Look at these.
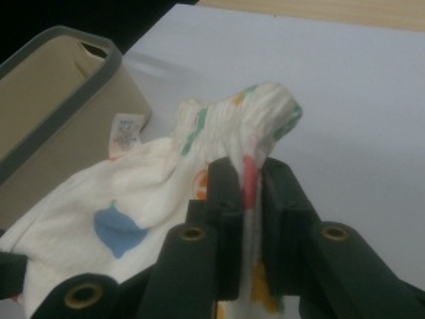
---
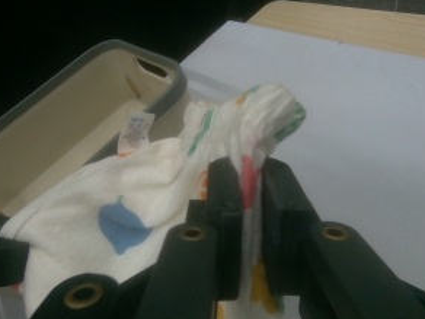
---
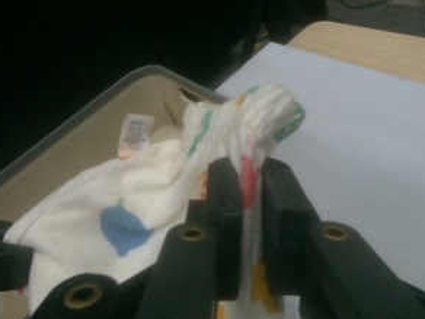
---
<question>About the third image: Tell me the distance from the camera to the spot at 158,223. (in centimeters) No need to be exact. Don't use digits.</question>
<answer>Thirteen centimetres</answer>
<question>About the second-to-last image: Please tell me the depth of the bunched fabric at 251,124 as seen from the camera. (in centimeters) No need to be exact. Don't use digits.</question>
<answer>Nine centimetres</answer>
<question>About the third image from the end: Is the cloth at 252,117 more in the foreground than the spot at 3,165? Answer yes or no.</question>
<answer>Yes</answer>
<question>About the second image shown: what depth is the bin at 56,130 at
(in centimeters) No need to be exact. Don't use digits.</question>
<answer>Forty-two centimetres</answer>
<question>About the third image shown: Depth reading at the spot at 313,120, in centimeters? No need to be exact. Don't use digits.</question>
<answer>Thirty-five centimetres</answer>
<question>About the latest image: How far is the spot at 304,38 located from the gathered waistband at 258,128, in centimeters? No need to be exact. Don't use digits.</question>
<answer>Forty-five centimetres</answer>
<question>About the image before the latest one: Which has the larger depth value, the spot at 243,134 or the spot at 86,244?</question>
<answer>The spot at 86,244</answer>
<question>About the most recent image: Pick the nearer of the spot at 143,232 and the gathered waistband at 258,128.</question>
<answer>The gathered waistband at 258,128</answer>
